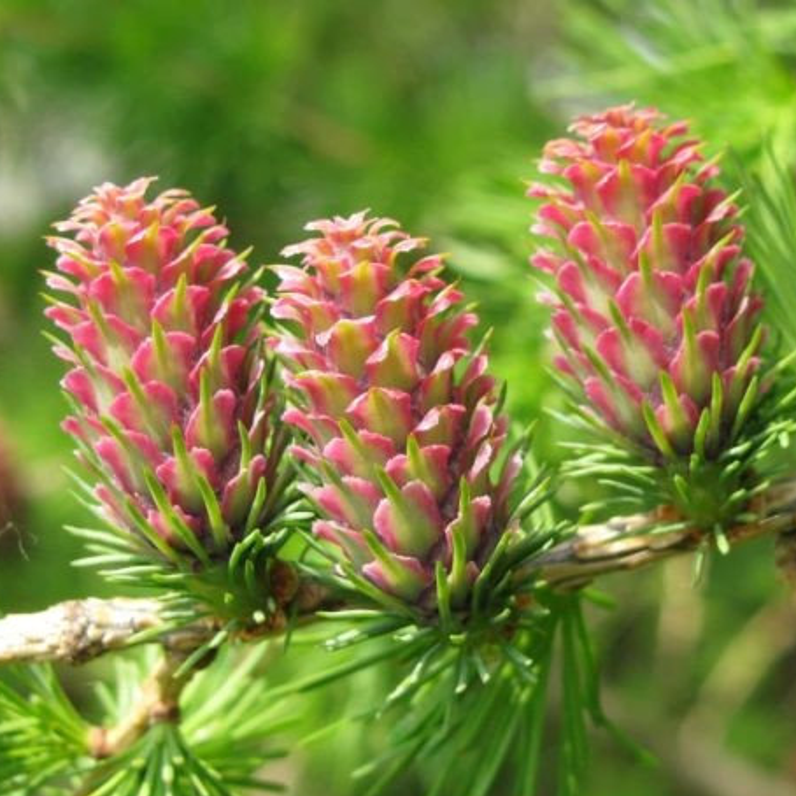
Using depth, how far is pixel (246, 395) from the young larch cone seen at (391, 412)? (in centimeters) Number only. 1.1
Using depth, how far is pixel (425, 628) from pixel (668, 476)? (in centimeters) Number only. 1.9
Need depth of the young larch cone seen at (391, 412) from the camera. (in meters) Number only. 0.132
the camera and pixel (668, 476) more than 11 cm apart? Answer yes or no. yes
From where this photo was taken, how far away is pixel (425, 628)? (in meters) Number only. 0.138
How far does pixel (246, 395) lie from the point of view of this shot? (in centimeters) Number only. 13.7
